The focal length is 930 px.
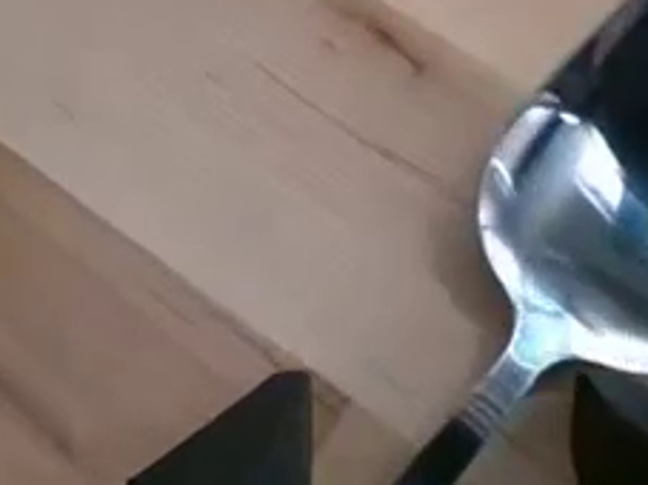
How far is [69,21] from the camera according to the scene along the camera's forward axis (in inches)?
4.88

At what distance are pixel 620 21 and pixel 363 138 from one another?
34mm

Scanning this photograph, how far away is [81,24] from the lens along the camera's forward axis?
0.124 metres

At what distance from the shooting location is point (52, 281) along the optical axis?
0.119m

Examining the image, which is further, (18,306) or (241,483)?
(18,306)

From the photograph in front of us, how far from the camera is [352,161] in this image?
11.6 cm

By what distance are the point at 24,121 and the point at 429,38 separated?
54 millimetres

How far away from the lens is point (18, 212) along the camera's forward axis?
0.121m

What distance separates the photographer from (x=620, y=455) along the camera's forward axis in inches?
3.58

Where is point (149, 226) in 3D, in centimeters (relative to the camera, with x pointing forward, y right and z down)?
(11.8, -2.2, -0.2)

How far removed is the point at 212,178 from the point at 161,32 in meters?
0.021

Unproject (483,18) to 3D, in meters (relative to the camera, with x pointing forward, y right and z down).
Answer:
(0.116, 0.020, -0.028)

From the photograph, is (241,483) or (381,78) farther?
(381,78)

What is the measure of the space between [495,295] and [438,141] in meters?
0.020

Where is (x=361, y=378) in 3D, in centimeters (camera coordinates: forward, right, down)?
(11.2, 0.5, 1.6)

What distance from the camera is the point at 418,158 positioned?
11.5 cm

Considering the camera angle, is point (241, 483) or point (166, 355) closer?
point (241, 483)

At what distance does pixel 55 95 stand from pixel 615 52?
0.071m

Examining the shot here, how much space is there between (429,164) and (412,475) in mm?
38

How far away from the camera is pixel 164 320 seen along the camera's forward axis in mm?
116

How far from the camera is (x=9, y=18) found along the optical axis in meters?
0.125
